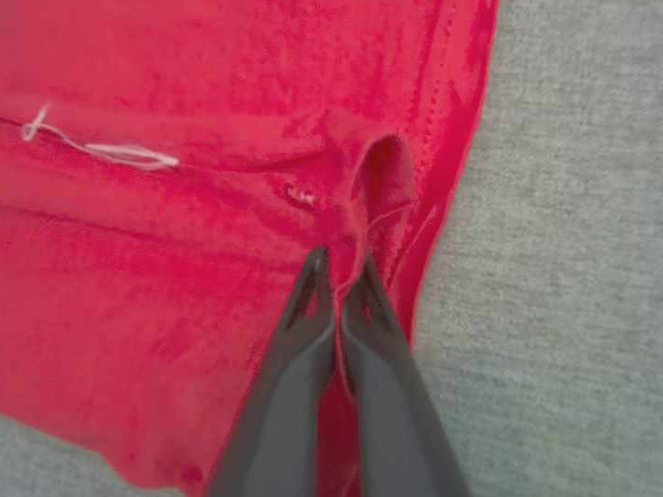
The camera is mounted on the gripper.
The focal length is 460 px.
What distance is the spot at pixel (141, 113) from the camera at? 0.121 m
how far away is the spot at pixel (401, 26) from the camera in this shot 0.110 m
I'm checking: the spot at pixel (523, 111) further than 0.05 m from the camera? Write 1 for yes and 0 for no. 1
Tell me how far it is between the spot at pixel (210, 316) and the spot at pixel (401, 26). 0.086 m
